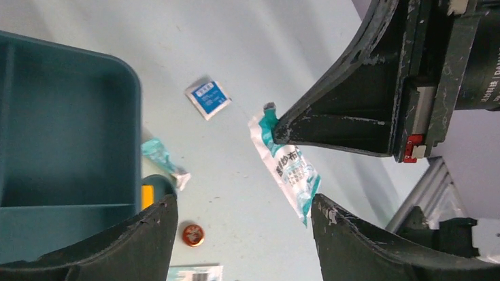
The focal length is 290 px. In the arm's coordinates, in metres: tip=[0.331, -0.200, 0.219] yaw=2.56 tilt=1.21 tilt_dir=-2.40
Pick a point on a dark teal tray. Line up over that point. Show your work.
Dark teal tray: at (48, 94)
Where the gripper would land: (142, 224)
Error right in the picture ≈ -0.097 m
Error up in the picture ≈ 0.079 m
Picture right, in the arm's axes = (cos(yaw), sin(yaw)) = (cos(2.56), sin(2.56)) = (-0.836, 0.549)
Picture up, in the arm's axes = (-sin(yaw), cos(yaw)) = (-0.549, -0.836)
Move = error right * picture right + error up * picture up = -0.097 * (-0.836, 0.549) + 0.079 * (-0.549, -0.836) = (0.038, -0.119) m
New position = tip + move = (0.331, -0.200) + (0.038, -0.119) = (0.369, -0.319) m
Length of the move = sqrt(0.038^2 + (-0.119)^2) = 0.125 m
Lined up before moving (within 0.02 m)? 0.125 >= 0.02, so no
